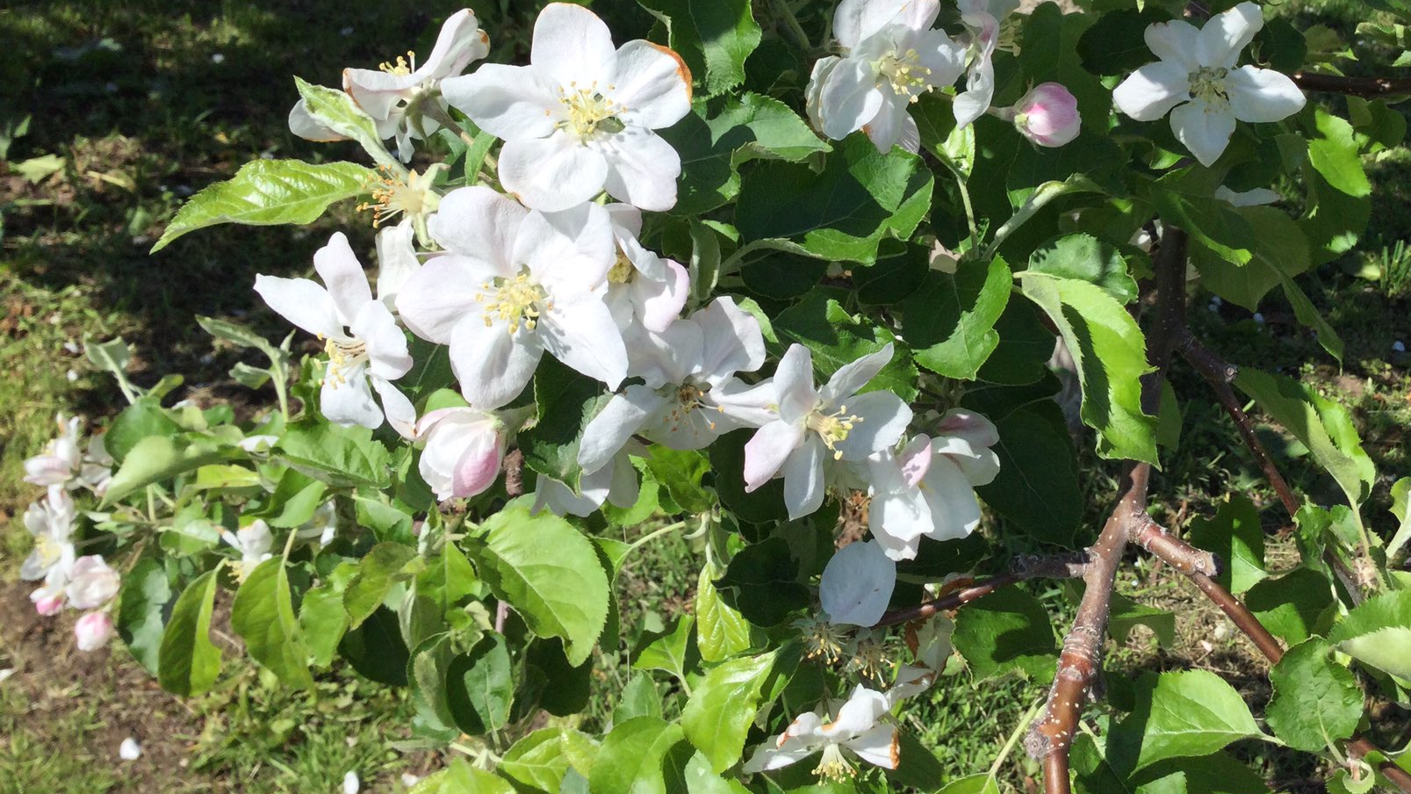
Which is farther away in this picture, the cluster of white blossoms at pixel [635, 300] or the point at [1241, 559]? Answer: point at [1241, 559]
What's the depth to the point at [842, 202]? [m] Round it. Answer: 0.42
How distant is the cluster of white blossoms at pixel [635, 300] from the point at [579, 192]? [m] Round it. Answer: 0.03
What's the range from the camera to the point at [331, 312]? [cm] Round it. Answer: 44
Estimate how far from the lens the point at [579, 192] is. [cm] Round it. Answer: 39
